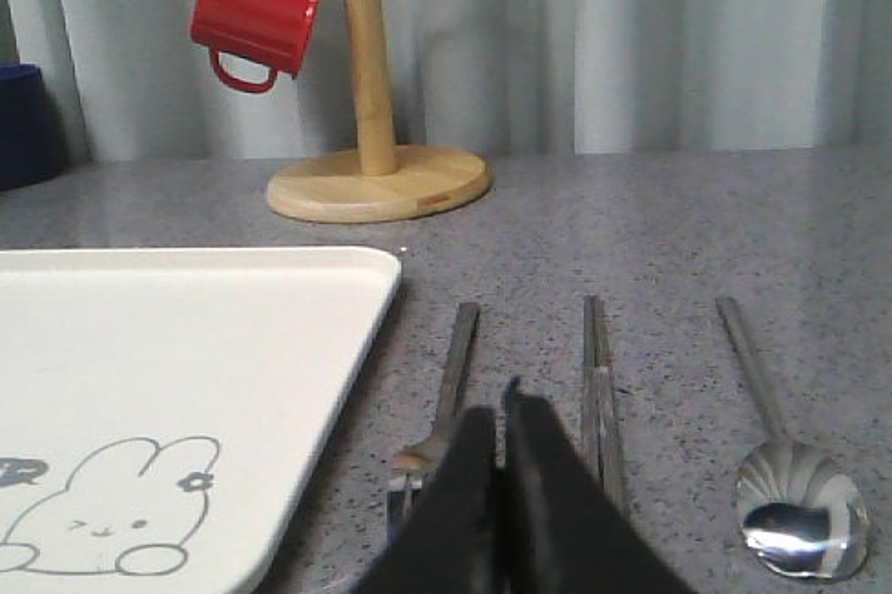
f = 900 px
To slide the fork at x=453, y=370 toward the spoon at x=799, y=511, which way do I push it, right or left, from the camera's view? -> right
If the spoon at x=799, y=511 and the fork at x=453, y=370 were accidentally swapped, on which side of the spoon at x=799, y=511 would the fork at x=453, y=370 then be, right or left? -> right
